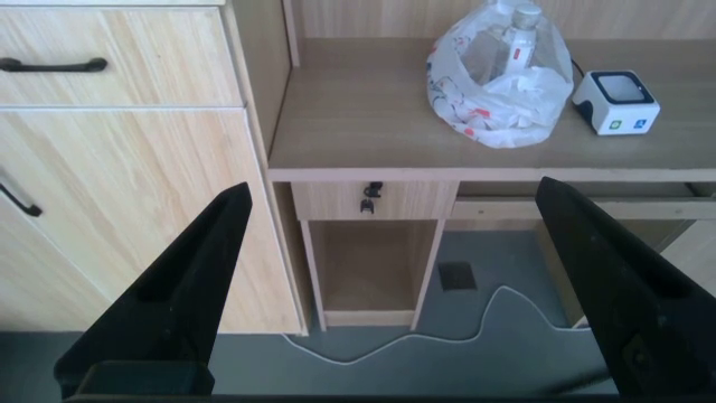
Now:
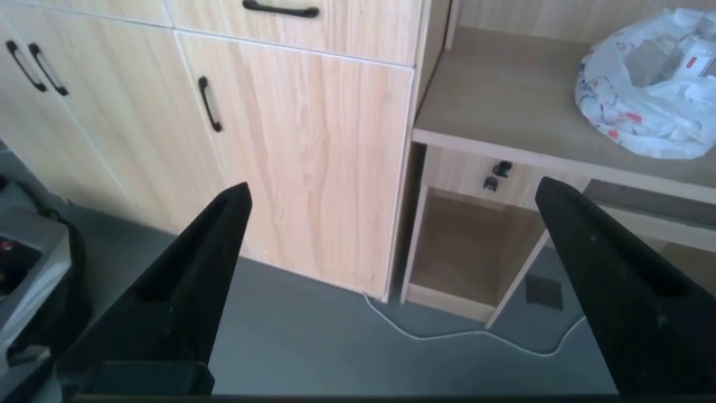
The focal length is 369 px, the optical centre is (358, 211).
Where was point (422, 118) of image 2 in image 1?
[276, 153]
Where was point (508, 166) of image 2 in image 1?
[378, 186]
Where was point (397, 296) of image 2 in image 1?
[317, 325]
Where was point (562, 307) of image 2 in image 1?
[475, 286]
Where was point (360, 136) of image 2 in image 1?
[213, 186]
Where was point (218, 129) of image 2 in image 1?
[36, 213]
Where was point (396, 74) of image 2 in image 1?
[227, 116]
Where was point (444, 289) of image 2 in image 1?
[361, 306]
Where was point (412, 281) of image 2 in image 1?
[326, 308]
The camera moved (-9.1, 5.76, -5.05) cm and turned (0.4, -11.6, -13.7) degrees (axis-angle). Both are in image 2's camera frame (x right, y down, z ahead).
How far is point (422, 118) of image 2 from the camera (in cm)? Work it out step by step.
Match in image 1: (276, 153)
Lens distortion: small
With the camera's turn undone = (276, 153) rotated by (-0.4, 11.6, 13.7) degrees = (367, 148)
Disparity in x = 367 - 422 = -55 px
Pixels from centre = 367 - 358 = 9 px
Depth = (focal length * move right - pixels from centre * move ahead) / disparity = (369 * (-9.1) - 9 * (-5.05)) / (-55) = (-3357.9 - (-45.45)) / (-55) = -3312.45 / (-55) = 60.2 cm
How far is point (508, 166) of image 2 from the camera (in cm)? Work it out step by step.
Match in image 1: (378, 186)
Lens distortion: small
With the camera's turn undone = (378, 186) rotated by (-0.4, 11.6, 13.7) degrees = (459, 203)
Disparity in x = 459 - 508 = -49 px
Pixels from centre = 459 - 358 = 101 px
Depth = (focal length * move right - pixels from centre * move ahead) / disparity = (369 * (-9.1) - 101 * (-5.05)) / (-49) = (-3357.9 - (-510.05)) / (-49) = -2847.85 / (-49) = 58.1 cm
